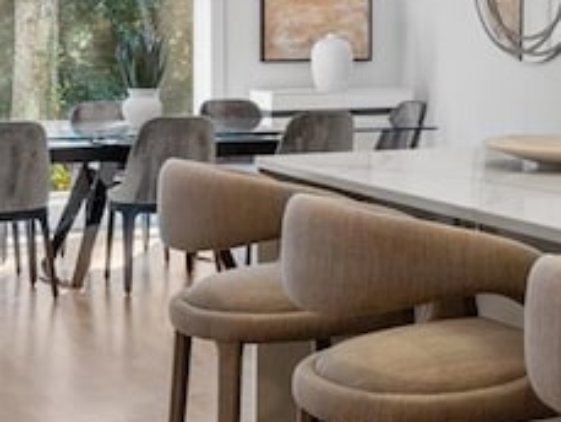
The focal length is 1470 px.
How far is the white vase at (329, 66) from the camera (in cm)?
878.1
